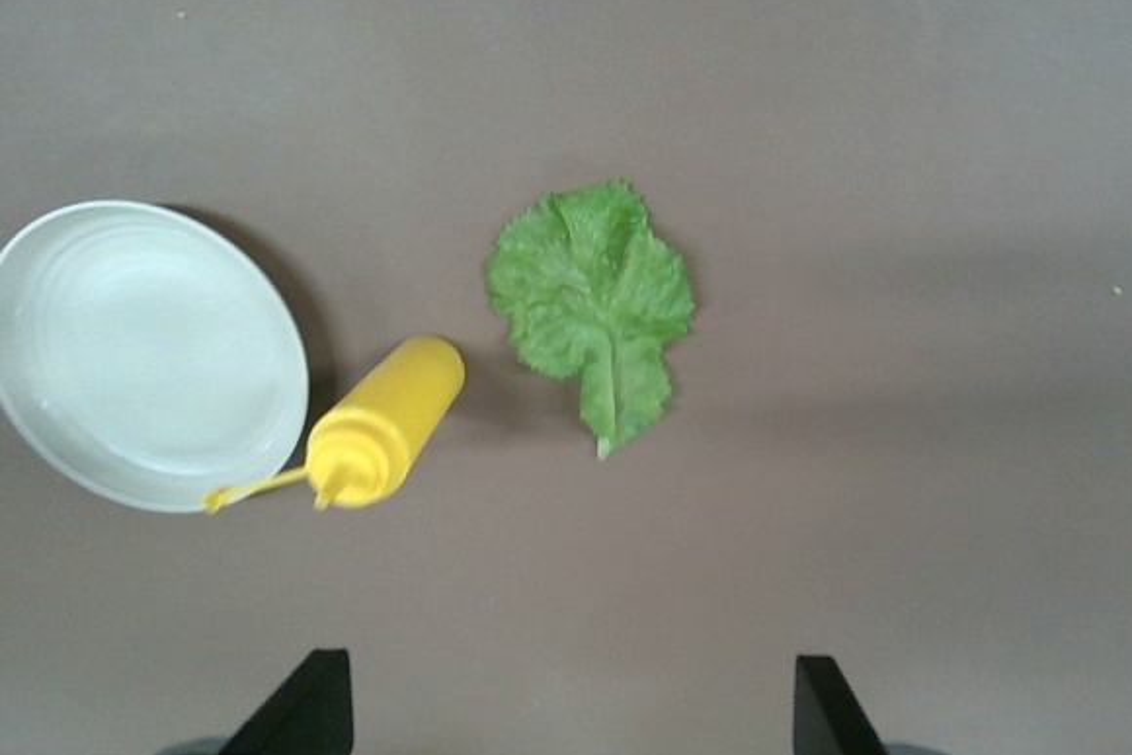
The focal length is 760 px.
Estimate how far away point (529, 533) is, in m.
0.523
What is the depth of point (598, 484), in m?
0.510
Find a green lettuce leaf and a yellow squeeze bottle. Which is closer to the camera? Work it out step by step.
Green lettuce leaf: pixel (592, 291), depth ≈ 44.8 cm
Yellow squeeze bottle: pixel (365, 443), depth ≈ 34.0 cm
Comparison: 34.0 < 44.8
Answer: yellow squeeze bottle
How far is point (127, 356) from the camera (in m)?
0.478
